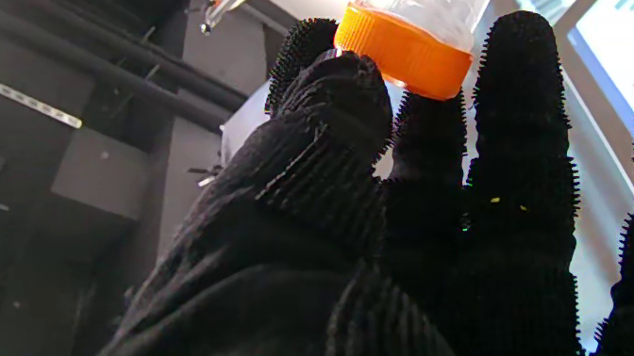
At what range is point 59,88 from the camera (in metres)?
2.409

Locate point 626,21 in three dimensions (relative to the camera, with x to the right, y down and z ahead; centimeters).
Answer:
(45.5, -22.8, 68.3)

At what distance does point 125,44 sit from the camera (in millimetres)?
2578

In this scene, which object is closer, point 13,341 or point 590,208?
point 590,208

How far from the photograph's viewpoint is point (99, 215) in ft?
7.555

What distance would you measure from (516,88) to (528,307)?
0.167 feet

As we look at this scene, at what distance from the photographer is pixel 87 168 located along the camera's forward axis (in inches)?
91.49

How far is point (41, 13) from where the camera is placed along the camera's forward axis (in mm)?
2479

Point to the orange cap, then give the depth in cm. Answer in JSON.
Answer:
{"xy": [404, 53], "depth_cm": 12.0}

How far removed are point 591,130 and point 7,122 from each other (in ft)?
7.291

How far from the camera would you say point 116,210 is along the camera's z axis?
7.585 ft

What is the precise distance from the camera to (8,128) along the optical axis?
2.199 metres

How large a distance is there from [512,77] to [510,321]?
56 millimetres

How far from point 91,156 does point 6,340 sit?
0.740 m

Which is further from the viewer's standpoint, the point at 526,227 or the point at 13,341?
the point at 13,341

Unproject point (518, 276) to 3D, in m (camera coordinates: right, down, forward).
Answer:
(0.045, 0.022, 0.112)

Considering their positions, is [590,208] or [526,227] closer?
[526,227]

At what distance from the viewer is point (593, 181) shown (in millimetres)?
645
